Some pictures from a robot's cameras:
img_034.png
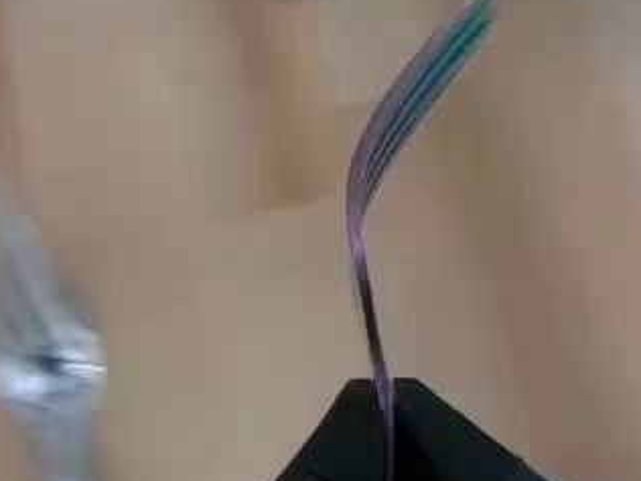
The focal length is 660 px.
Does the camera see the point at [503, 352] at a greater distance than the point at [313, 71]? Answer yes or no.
no
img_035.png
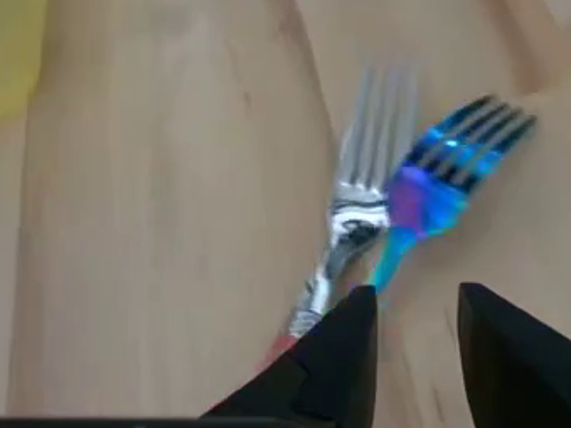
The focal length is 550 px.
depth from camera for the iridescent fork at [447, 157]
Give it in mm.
160
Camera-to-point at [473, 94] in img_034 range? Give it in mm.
196
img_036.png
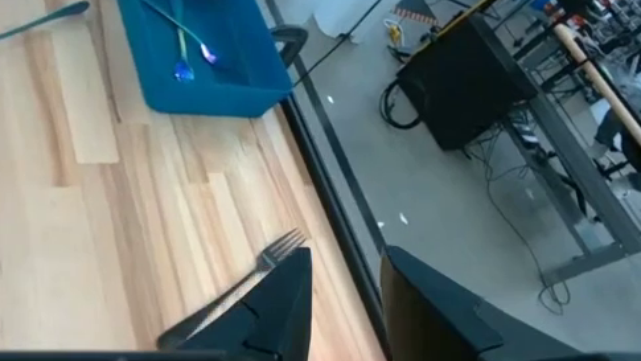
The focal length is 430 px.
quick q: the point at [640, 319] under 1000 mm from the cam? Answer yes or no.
no
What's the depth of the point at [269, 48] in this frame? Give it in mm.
608
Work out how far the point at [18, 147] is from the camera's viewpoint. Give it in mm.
396
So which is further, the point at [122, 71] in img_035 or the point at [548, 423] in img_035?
point at [122, 71] in img_035
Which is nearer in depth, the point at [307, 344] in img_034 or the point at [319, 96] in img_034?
point at [307, 344] in img_034
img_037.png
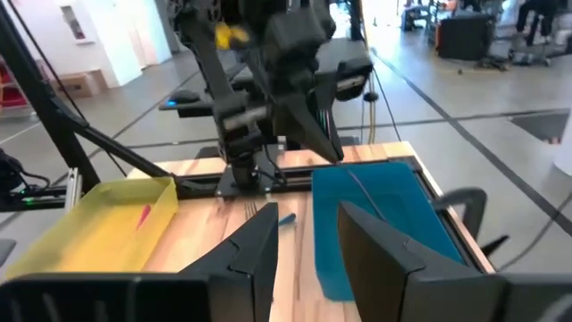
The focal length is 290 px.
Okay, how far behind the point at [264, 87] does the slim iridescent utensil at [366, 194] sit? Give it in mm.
250
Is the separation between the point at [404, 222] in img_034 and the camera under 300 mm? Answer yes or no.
yes
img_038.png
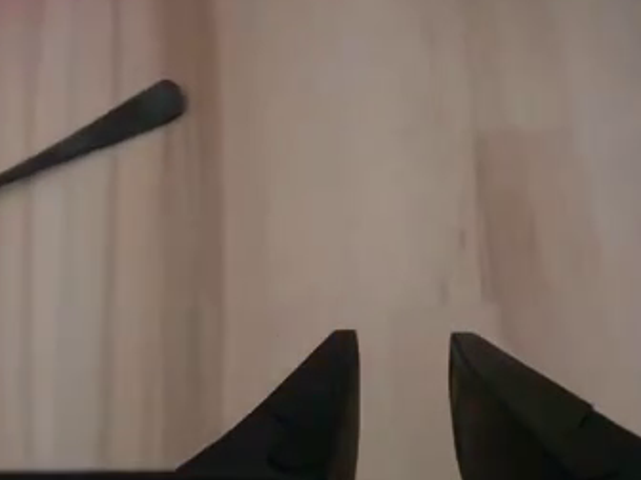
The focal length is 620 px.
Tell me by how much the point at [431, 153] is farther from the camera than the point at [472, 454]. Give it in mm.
173
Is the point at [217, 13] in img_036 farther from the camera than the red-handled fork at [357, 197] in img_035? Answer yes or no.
yes
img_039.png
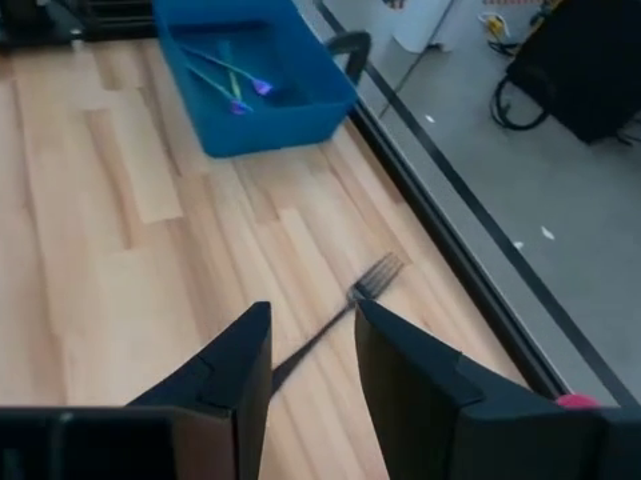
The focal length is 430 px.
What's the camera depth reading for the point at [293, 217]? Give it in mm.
464
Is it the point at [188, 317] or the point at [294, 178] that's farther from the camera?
point at [294, 178]
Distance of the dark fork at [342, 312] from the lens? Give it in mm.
413
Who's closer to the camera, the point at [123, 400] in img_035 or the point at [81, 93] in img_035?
point at [123, 400] in img_035
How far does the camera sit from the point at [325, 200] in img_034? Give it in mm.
186
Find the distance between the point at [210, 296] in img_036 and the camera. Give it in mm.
431
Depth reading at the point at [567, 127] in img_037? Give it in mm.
1760
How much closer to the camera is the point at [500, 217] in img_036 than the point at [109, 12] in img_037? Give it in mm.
2207
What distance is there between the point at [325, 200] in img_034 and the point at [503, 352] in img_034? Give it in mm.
63
